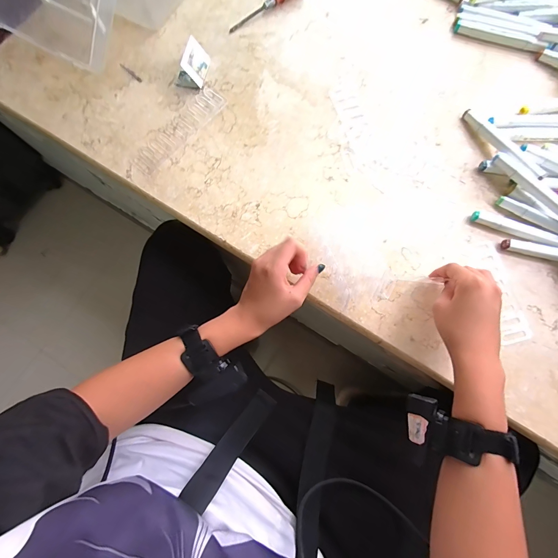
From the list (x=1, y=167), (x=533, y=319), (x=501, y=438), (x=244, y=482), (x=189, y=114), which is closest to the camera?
(x=501, y=438)

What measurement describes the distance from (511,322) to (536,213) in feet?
0.510

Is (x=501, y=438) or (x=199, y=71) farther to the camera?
(x=199, y=71)

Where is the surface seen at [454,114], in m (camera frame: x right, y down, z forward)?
(0.277, -0.260, 0.481)

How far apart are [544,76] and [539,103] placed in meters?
0.057

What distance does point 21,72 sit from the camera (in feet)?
1.635

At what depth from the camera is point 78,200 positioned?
1047mm

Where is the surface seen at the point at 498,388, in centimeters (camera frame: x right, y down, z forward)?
(21.9, 10.9, 30.3)

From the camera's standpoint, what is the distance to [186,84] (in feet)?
1.622

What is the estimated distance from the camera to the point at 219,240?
43.9cm

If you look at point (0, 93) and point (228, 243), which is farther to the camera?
point (0, 93)

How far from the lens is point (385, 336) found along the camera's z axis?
0.408 metres

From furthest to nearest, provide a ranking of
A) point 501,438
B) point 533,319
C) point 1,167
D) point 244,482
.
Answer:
point 1,167 → point 533,319 → point 244,482 → point 501,438

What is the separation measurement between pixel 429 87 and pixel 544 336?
0.412m

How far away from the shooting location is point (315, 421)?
1.421 feet

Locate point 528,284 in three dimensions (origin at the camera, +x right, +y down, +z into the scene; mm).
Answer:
(344, 7, 421)

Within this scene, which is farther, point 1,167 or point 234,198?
point 1,167

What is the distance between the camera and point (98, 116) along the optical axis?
0.483m

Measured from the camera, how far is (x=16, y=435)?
0.779 feet

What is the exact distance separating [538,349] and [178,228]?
567 mm

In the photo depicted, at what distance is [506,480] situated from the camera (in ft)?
0.875

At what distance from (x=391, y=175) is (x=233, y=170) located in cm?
23.9

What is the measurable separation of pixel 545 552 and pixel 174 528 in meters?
1.298
